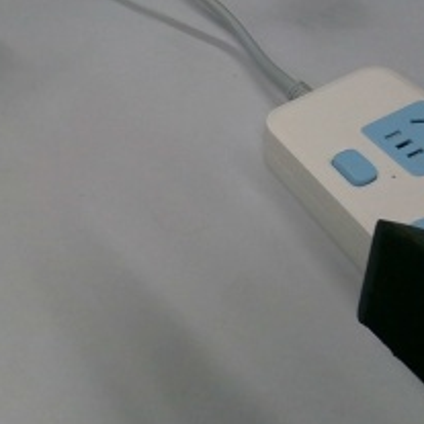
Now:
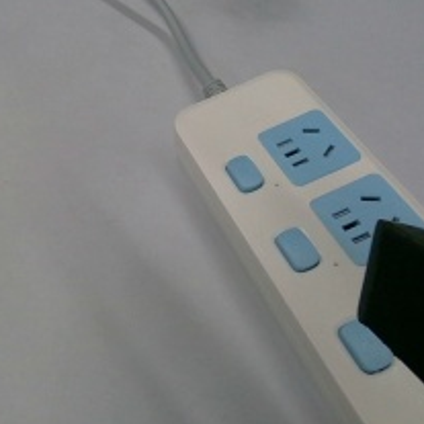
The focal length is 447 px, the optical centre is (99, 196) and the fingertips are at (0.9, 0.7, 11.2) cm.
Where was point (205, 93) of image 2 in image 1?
[289, 96]
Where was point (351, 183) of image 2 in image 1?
out of view
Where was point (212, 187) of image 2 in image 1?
[319, 183]
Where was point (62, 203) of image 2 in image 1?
[144, 214]
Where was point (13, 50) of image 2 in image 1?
[75, 71]
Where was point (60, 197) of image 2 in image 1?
[141, 208]
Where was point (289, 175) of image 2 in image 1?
[406, 166]
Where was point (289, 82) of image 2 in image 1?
[385, 77]
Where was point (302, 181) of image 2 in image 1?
[421, 171]
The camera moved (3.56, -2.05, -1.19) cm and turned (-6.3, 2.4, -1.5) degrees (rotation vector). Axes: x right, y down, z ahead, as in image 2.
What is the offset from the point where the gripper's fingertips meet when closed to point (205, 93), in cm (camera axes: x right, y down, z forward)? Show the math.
Same point in image 1: (289, 96)
Lens distortion: small
Without the rotation = (289, 96) rotated by (6.3, -2.4, 1.5) degrees = (276, 50)
Shift in x = 276 − 205 = 71 px
Pixels from centre = 276 − 99 = 177 px
Depth = (focal length × move right − pixels from centre × move ahead) / shift = (447 × 3.56 − 177 × (-1.19)) / 71 = (1591.32 − (-210.63)) / 71 = 1801.95 / 71 = 25.4 cm
Right of the camera = (x − centre x) × depth / focal length = (205 − 99) × 25.4 / 447 = 6.0 cm
Down from the camera = (y − centre y) × depth / focal length = (93 − 196) × 25.4 / 447 = -5.9 cm
Offset = (right, down, depth) − fingertips = (6.0, -5.9, 25.4) − (0.9, 0.7, 11.2) = (5.1, -6.6, 14.2) cm
Between the fingers? no
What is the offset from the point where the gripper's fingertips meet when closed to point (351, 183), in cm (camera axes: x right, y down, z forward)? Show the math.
Same point in image 1: out of view, so can't triangulate
Estimated depth ≈ 19.1 cm
Right of the camera = (x − centre x) × depth / focal length = (351 − 99) × 19.1 / 447 = 10.8 cm
Down from the camera = (y − centre y) × depth / focal length = (183 − 196) × 19.1 / 447 = -0.6 cm
Offset = (right, down, depth) − fingertips = (10.8, -0.6, 19.1) − (0.9, 0.7, 11.2) = (9.9, -1.3, 7.9) cm
Between the fingers? no
